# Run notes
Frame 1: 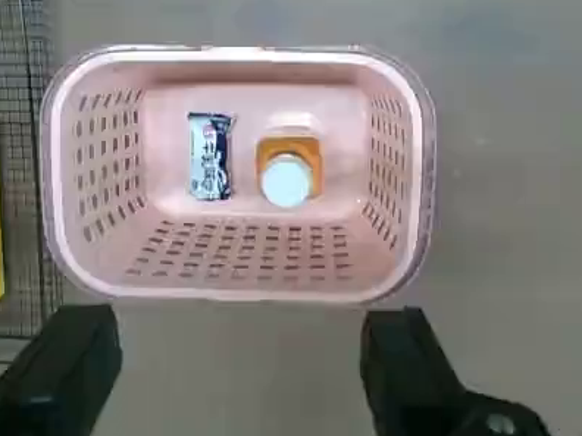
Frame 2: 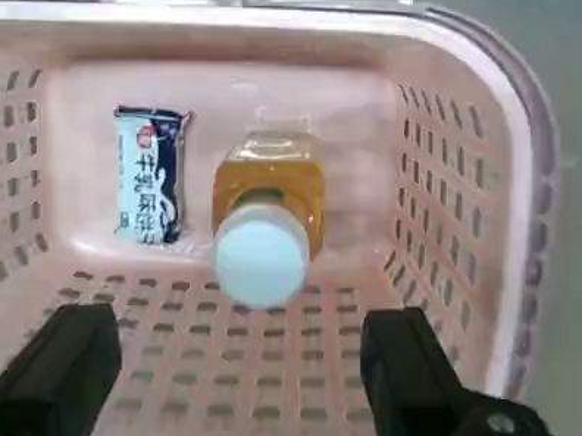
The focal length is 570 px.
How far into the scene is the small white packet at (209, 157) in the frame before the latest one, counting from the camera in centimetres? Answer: 58.1 centimeters.
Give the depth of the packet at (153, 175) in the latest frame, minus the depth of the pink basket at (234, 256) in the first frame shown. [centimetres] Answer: -15.3 centimeters.
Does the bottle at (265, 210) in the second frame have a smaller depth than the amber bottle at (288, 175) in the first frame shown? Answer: Yes.
